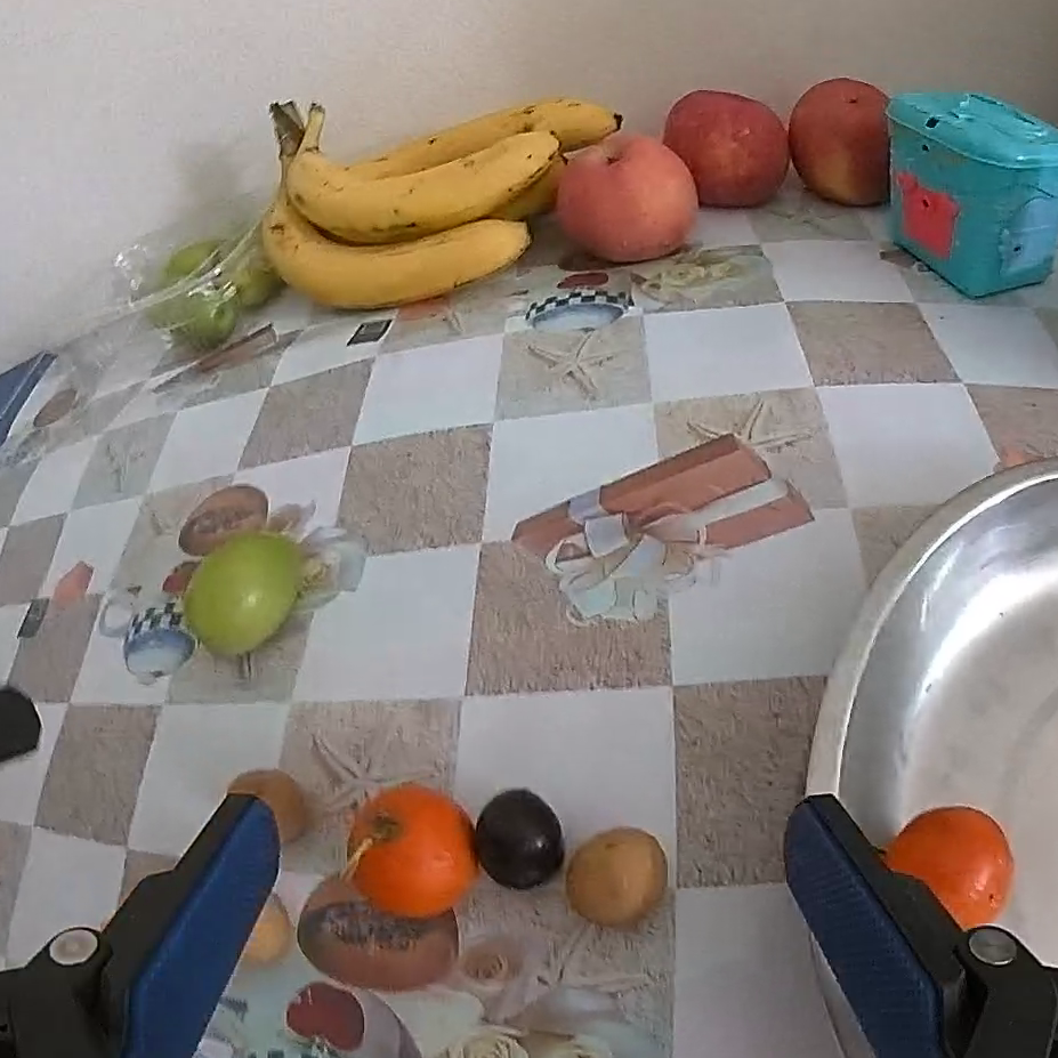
Measured across, the orange tangerine at x=412, y=849 comes to 33 mm.
Measured point to point, the small brown fruit at x=615, y=873 and the teal box at x=980, y=187 are 306 mm apart.
